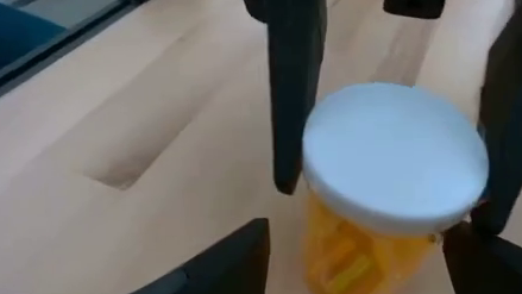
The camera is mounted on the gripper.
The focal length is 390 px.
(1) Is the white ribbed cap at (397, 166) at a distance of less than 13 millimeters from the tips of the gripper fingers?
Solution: No.
